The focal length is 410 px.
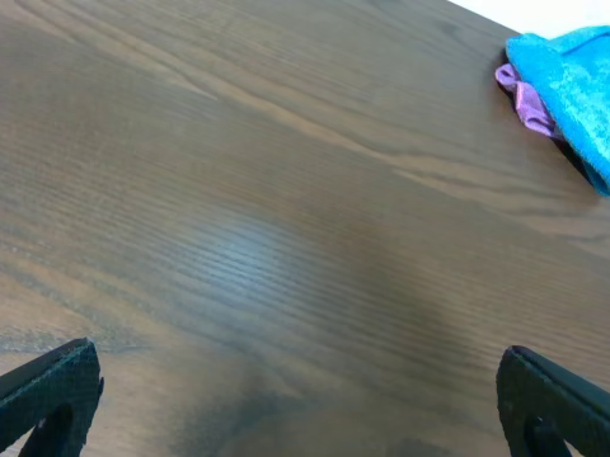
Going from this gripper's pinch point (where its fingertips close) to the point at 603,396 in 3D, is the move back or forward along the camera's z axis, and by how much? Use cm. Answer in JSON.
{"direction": "back", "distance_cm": 2.3}

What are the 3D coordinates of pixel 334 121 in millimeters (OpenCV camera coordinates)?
(23, -84, 325)

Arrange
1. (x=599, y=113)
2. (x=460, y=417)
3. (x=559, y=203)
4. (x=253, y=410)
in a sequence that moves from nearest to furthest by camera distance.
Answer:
(x=253, y=410), (x=460, y=417), (x=559, y=203), (x=599, y=113)

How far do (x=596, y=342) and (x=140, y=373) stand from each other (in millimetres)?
287

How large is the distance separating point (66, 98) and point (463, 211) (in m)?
0.285

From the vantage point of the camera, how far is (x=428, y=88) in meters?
0.393

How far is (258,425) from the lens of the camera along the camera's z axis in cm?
19.0

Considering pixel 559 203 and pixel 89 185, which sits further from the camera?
pixel 559 203

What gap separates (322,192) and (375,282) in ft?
0.232

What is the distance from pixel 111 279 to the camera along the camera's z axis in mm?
205

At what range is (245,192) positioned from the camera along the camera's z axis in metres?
0.260

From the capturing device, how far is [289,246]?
0.248 meters

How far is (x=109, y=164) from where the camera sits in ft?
0.790

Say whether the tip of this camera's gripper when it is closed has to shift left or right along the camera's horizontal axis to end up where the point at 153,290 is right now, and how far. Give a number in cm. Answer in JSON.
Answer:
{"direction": "left", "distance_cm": 7.5}

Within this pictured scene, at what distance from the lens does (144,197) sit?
236 mm

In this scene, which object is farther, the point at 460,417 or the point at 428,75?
the point at 428,75

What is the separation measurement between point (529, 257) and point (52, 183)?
0.319m

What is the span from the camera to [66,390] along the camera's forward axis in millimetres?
80

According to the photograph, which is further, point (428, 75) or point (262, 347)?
point (428, 75)

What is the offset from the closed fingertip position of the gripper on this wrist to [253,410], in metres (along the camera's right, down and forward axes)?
(-0.022, 0.051, 0.097)

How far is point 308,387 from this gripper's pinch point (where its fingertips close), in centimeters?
12.0

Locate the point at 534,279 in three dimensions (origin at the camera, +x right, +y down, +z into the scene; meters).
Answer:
(0.162, 0.036, 0.295)

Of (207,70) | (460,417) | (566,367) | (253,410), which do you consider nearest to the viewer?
(253,410)

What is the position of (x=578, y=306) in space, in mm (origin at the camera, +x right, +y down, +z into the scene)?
(193, 55, 294)

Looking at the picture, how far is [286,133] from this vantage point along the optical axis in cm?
30.0

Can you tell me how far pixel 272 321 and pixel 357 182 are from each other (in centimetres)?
12.5

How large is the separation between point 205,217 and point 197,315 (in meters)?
0.060
